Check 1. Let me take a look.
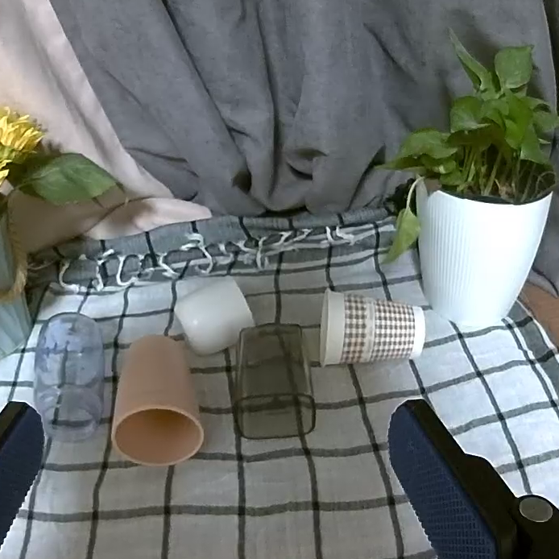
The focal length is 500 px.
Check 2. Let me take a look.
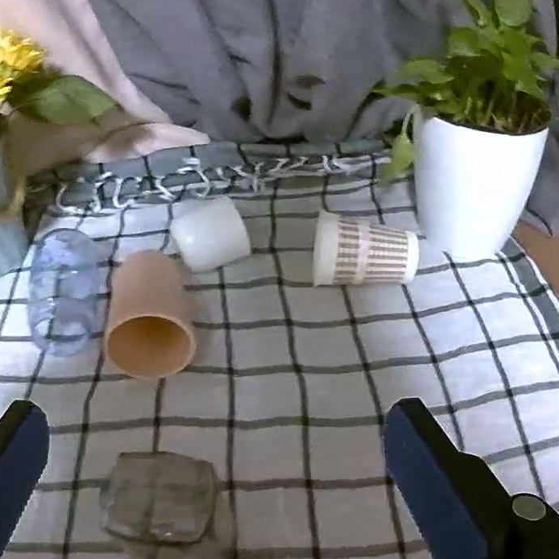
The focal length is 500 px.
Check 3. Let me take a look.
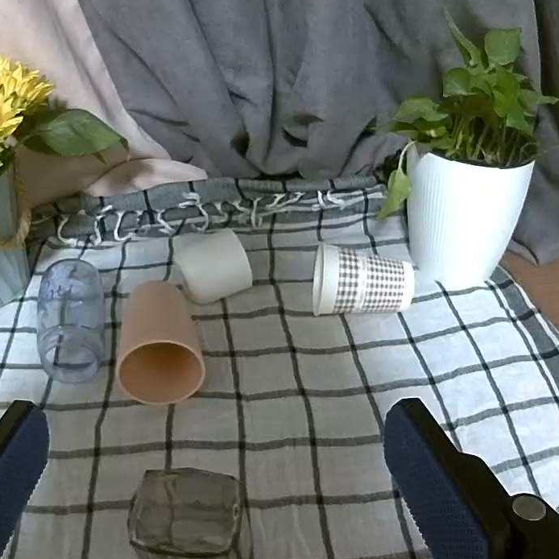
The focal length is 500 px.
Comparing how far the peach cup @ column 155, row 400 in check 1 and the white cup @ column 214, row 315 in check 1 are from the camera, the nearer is the peach cup.
